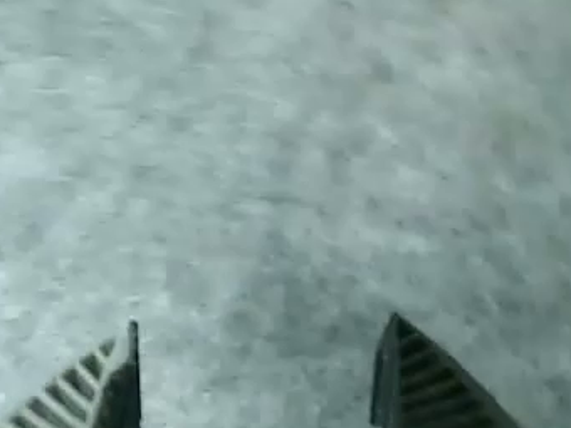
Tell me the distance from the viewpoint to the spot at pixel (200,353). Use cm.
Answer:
Estimated at 14.4 centimetres.
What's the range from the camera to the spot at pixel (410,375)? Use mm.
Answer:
I'd estimate 112 millimetres.
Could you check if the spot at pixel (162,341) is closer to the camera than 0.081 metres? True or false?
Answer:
False
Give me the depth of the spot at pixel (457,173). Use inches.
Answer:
5.8 inches from the camera.
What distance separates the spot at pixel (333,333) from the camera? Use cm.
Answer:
Roughly 14.4 centimetres from the viewpoint.
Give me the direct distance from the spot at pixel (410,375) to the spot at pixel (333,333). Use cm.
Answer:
My estimate is 3.3 centimetres.
